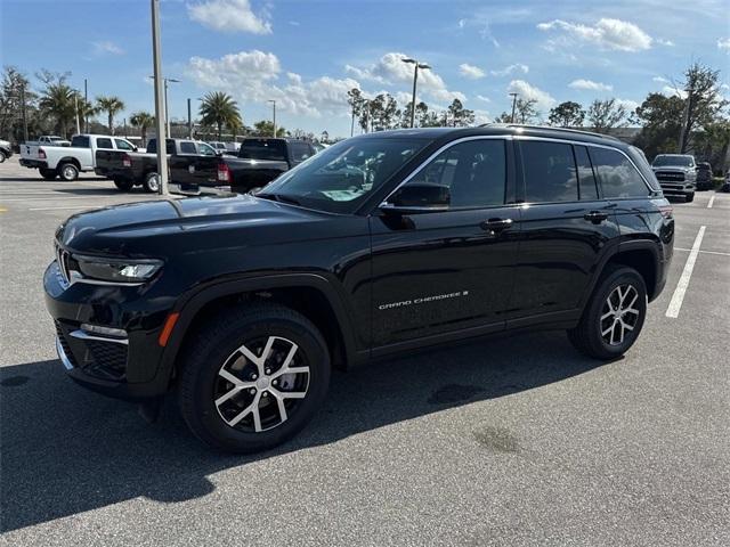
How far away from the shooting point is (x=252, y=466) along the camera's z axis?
9.83ft

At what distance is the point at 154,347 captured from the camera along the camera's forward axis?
2734mm

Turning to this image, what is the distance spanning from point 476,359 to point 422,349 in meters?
1.20

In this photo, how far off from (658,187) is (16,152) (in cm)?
6386

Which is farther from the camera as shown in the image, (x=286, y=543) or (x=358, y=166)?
(x=358, y=166)

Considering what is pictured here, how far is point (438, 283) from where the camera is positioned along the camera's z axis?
3.52 meters

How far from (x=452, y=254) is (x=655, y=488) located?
1.67 metres

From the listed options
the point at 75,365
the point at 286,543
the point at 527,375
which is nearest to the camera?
the point at 286,543

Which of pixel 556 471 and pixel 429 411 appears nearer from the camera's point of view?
pixel 556 471

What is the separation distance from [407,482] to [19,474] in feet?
6.32

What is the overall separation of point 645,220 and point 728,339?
173 centimetres

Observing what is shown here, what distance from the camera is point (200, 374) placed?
111 inches

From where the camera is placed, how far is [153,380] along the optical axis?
2.78m

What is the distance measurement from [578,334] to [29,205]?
1316cm

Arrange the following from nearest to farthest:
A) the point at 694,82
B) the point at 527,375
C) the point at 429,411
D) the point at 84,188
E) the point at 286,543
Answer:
the point at 286,543 → the point at 429,411 → the point at 527,375 → the point at 84,188 → the point at 694,82

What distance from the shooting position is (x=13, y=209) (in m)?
12.5

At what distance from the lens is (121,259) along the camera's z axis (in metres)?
2.70

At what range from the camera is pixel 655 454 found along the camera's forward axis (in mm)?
3244

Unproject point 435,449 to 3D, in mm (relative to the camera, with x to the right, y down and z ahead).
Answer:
(397, 998, 3207)

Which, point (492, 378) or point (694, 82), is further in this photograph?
point (694, 82)

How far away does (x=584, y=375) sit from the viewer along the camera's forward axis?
14.4 ft

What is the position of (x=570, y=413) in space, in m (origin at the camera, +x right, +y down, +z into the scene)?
(1.35, 0.92, 3.72)

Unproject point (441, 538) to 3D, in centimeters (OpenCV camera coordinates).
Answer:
(34, 116, 248)
